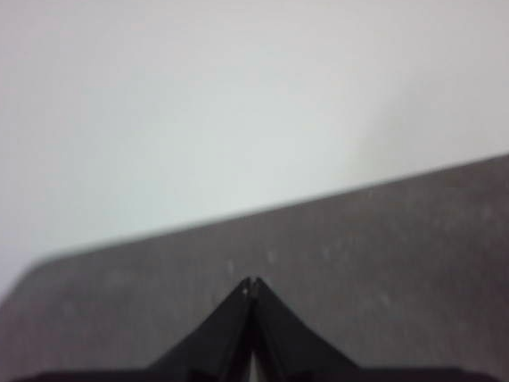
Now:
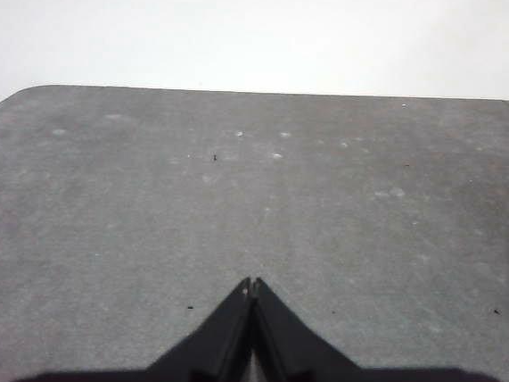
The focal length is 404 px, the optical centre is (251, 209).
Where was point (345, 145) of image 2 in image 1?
[327, 255]
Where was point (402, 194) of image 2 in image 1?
[387, 300]
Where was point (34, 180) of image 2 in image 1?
hidden
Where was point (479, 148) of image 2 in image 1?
[446, 228]
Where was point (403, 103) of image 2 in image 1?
[370, 193]
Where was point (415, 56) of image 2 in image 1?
[368, 150]
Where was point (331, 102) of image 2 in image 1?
[305, 208]
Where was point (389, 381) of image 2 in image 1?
on the gripper
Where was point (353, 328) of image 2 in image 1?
out of view
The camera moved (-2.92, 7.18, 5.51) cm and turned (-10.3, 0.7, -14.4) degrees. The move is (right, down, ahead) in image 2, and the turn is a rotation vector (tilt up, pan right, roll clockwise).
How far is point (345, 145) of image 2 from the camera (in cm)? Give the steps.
Same point in image 1: (327, 255)
Lens distortion: small
Without the rotation = (327, 255) rotated by (10.3, -0.7, 14.4) degrees = (317, 200)
Disparity in y = 200 - 145 = 55 px
Pixels from centre = 200 - 209 = -9 px
Depth = (focal length * move down - pixels from centre * move ahead) / disparity = (404 * 7.18 - (-9) * 5.51) / 55 = (2900.72 - (-49.59)) / 55 = 2950.31 / 55 = 53.6 cm
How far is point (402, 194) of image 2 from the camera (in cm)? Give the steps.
Same point in image 1: (387, 300)
Lens distortion: small
Without the rotation = (387, 300) rotated by (10.3, -0.7, 14.4) degrees = (360, 255)
Disparity in y = 255 - 194 = 61 px
Pixels from centre = 255 - 209 = 46 px
Depth = (focal length * move down - pixels from centre * move ahead) / disparity = (404 * 7.18 - 46 * 5.51) / 61 = (2900.72 - 253.46) / 61 = 2647.26 / 61 = 43.4 cm
